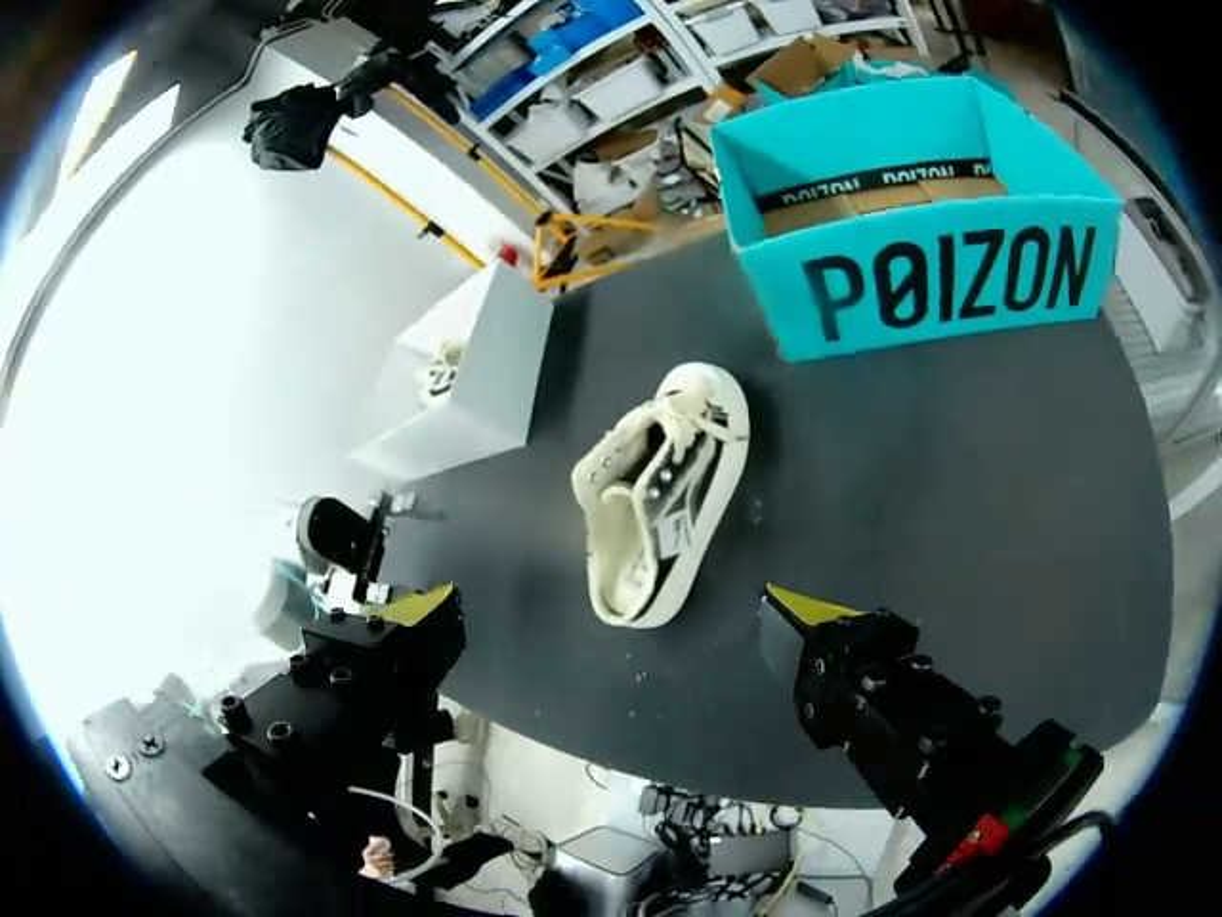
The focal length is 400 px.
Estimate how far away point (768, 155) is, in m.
0.389
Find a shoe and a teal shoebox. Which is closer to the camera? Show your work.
Shoe: at (655, 486), depth ≈ 31.2 cm
Teal shoebox: at (905, 211), depth ≈ 18.4 cm
Compare the depths: 18.4 < 31.2
Answer: teal shoebox
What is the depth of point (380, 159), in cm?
151.1
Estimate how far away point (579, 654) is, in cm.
38.3
